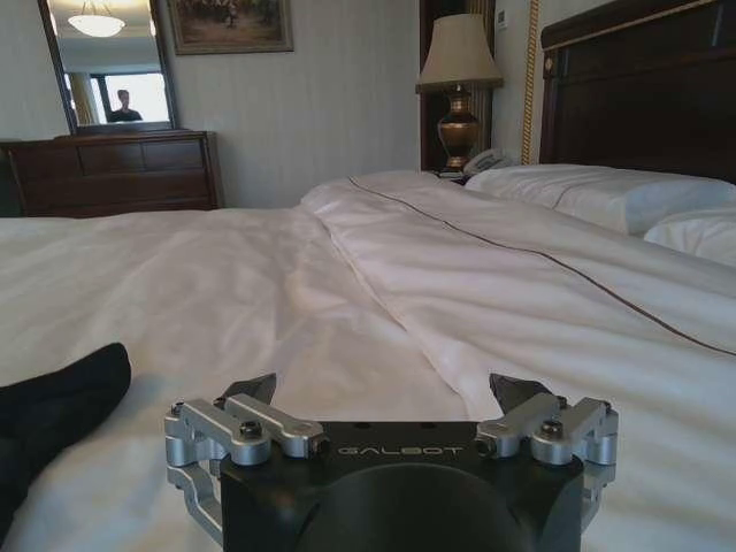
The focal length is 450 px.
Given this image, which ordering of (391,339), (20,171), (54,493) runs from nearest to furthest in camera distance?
(54,493), (391,339), (20,171)

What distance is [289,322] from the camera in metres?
0.585

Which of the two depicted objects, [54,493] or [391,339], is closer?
[54,493]

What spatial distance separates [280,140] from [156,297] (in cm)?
291.0

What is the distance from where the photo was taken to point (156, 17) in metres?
2.959

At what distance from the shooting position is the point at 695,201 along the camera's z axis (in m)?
1.082

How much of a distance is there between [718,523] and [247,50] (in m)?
3.533

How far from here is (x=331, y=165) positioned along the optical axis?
3498 mm

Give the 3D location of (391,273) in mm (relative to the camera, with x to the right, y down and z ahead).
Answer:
(38, -8, 609)

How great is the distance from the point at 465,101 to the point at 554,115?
58.3 centimetres

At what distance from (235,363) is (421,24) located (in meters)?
3.411

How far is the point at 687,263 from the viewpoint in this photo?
0.452m

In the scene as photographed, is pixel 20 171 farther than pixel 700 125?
Yes

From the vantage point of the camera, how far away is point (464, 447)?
0.425 ft

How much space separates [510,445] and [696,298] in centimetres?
34.0

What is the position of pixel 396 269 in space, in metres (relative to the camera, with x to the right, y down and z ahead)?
(0.044, -0.013, 0.606)

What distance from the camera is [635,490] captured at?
0.754ft

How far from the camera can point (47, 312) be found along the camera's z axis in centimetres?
65.2

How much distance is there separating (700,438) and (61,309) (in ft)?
2.464

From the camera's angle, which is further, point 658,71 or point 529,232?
point 658,71

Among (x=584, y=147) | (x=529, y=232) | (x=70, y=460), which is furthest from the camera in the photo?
(x=584, y=147)

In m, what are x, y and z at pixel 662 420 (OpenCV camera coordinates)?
(0.177, 0.084, 0.264)

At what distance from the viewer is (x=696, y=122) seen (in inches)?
48.21
